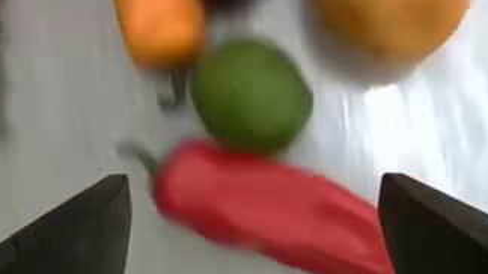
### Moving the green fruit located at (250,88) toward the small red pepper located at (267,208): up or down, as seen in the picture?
down

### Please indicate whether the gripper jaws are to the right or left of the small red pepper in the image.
left

